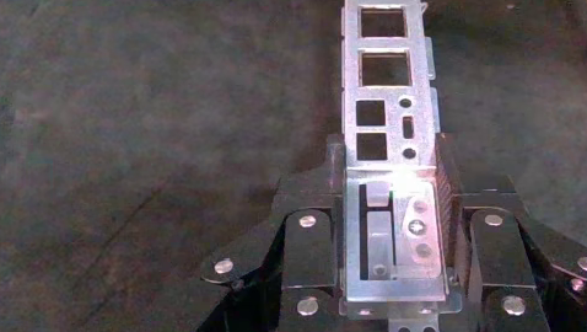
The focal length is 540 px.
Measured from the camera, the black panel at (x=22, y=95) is 16.7 centimeters away.
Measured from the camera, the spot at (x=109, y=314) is 15.1 centimeters away.
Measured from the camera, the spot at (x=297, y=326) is 9.6 centimeters away.
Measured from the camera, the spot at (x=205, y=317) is 9.9 centimeters away.
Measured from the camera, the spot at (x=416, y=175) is 16.3 centimeters away.
